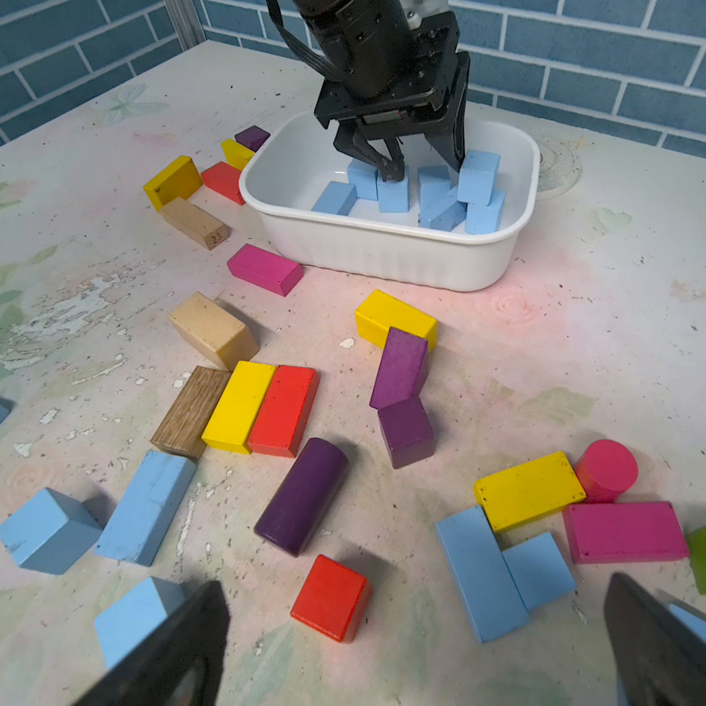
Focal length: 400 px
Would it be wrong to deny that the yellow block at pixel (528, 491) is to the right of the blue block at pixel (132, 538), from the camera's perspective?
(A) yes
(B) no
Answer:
A
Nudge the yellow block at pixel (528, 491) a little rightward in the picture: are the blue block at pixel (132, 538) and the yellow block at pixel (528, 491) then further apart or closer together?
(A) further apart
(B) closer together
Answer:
A
